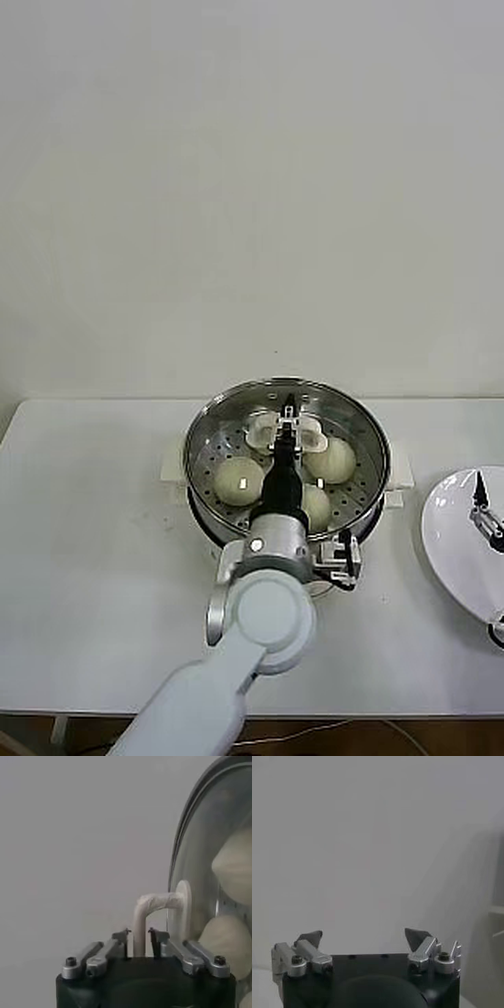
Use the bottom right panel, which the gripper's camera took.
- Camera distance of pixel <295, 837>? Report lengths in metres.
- approx. 0.523 m
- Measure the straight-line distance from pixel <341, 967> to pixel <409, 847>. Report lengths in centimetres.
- approx. 46.8 cm
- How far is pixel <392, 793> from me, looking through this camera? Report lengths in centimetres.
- approx. 57.7 cm
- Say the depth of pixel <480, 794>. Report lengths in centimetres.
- approx. 63.3 cm
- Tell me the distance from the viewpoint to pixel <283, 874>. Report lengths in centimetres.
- approx. 51.5 cm
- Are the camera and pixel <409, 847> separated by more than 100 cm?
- no
